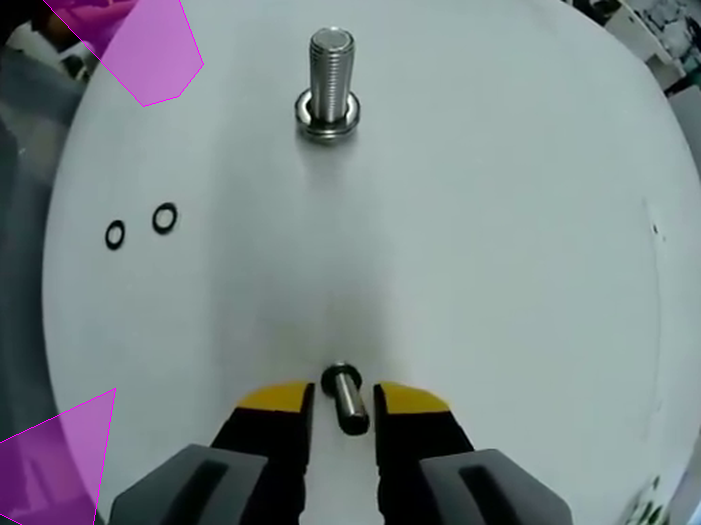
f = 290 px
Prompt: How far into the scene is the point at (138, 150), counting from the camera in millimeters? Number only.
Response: 144

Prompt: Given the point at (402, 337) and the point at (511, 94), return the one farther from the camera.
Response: point at (511, 94)

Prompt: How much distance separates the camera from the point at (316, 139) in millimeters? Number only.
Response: 152

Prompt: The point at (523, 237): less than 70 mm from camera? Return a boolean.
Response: False

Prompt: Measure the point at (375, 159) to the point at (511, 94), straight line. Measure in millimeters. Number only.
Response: 144

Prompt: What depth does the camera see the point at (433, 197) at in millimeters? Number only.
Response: 157

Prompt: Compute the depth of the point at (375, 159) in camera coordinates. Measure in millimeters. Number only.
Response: 157

